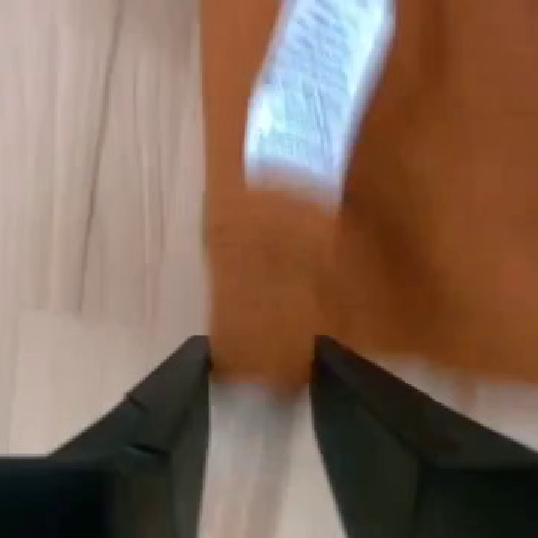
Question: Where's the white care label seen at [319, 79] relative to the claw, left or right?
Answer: That's right.

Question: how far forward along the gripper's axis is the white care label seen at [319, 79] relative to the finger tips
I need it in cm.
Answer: Estimated 3.2 cm.

